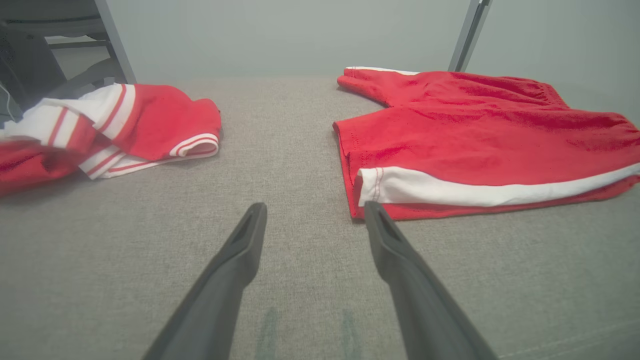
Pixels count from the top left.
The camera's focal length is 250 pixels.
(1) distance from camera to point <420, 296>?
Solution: Depth: 0.065 metres.
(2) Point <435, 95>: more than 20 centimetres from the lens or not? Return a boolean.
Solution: true
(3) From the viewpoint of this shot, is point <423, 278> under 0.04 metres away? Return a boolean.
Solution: false
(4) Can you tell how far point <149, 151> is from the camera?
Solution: Somewhere near 0.232 metres.
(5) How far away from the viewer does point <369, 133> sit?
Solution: 0.250 metres or so.
